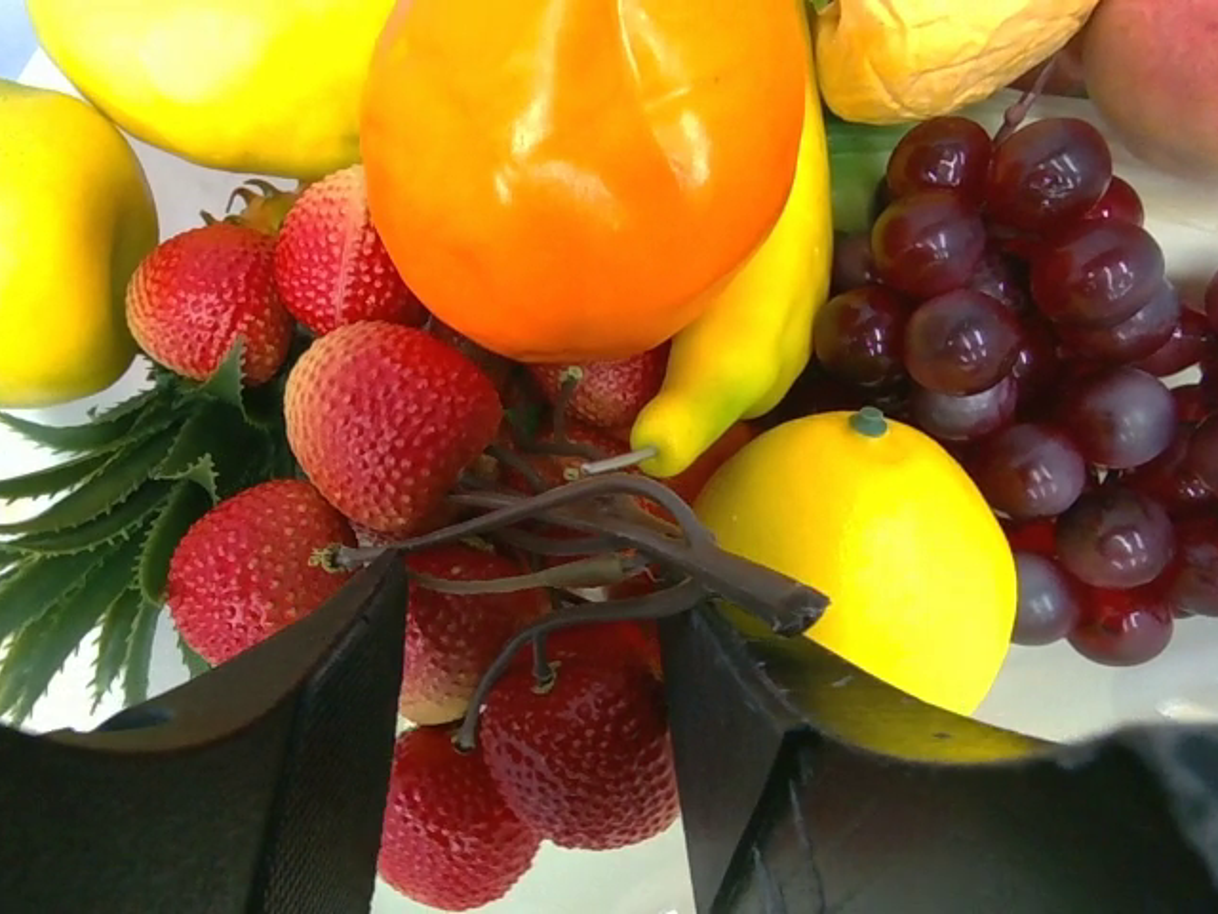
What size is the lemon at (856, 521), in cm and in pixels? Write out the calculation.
Real size ≈ 5.7 cm
Endpoints: (768, 432), (998, 667)
Apparent size = √((998 - 768)² + (667 - 432)²) = 329 px
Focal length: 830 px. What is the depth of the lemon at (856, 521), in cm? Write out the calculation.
Distance from the camera = focal length · real size / apparent size = 830 · 5.7 / 329 = 14.4 cm
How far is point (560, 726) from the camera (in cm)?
13.2
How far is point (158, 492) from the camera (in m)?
0.188
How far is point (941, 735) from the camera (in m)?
0.067
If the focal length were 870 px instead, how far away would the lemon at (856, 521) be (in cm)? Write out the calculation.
Distance from the camera = focal length · real size / apparent size = 870 · 5.7 / 329 = 15.1 cm
